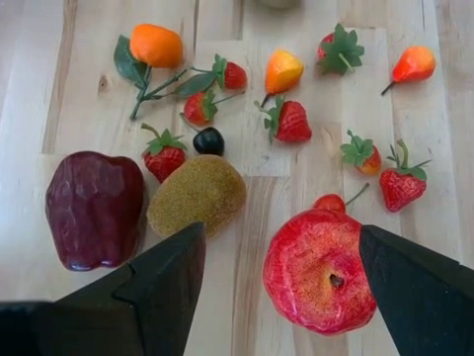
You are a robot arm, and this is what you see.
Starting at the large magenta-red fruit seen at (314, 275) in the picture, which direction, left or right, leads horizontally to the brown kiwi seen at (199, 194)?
Left.

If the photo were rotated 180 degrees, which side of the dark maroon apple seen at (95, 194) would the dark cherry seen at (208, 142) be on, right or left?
Left.

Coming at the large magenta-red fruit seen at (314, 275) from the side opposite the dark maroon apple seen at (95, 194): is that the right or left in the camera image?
Right.

